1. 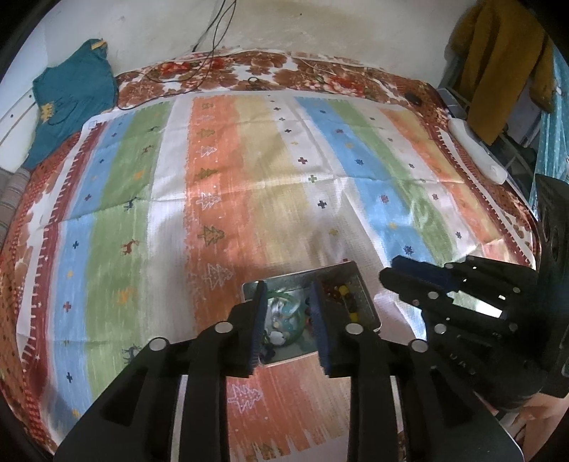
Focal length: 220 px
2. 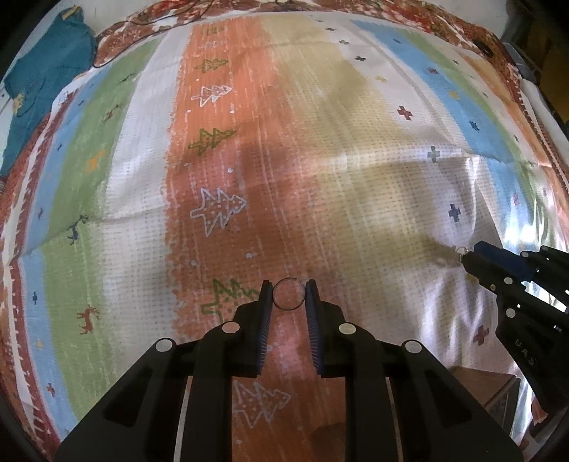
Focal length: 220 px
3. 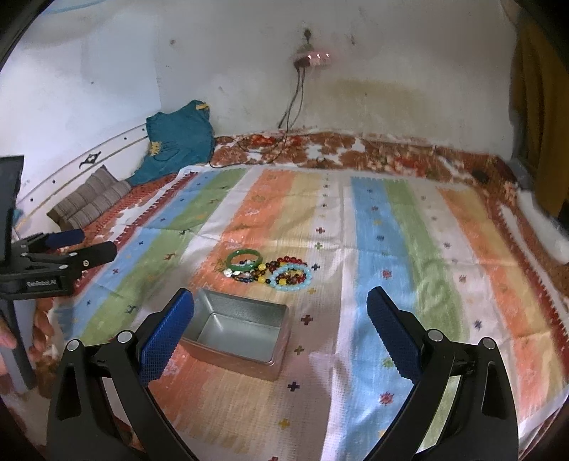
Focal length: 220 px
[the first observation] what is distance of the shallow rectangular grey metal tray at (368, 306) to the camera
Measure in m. 0.23
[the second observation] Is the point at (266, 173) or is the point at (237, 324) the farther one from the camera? point at (266, 173)
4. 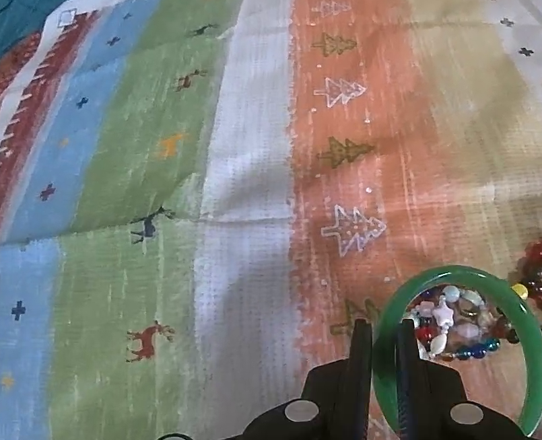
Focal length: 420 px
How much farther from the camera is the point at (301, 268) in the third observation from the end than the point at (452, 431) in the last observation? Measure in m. 0.07
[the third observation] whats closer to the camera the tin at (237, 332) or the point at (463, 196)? tin at (237, 332)
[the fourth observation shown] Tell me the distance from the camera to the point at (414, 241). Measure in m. 0.25
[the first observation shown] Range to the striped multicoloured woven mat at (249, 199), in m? 0.36
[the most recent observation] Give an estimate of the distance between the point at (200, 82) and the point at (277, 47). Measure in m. 0.08
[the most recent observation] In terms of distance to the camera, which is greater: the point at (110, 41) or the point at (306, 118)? point at (110, 41)
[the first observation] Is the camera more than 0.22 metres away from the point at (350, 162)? yes
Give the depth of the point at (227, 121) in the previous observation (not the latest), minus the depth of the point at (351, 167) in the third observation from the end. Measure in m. 0.92
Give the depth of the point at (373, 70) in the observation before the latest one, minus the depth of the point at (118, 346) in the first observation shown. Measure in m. 0.53
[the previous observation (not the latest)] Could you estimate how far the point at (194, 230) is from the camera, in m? 0.53
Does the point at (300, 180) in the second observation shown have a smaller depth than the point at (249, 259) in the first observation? yes
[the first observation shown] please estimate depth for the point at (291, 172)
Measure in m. 0.40
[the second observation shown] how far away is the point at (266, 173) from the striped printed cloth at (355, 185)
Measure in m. 0.07
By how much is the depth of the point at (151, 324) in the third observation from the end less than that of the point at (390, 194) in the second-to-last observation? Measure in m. 0.51
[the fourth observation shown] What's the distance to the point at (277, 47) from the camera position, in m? 0.38
